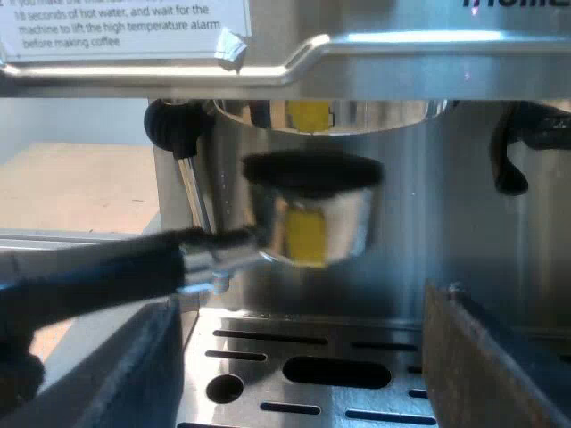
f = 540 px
distance between the printed label seen at <116, 27> and the thin steam wand seen at <192, 192> (millimetres): 153
Euclidean distance the spot at <438, 160> to the slotted drip tray seen at <294, 357> (millimetres): 130
the slotted drip tray seen at <294, 357> range from camera (millimetres): 299
depth order the printed label seen at <116, 27> vs the thin steam wand seen at <192, 192> - farther: thin steam wand
the spot at <316, 379> range from camera (millimetres): 290
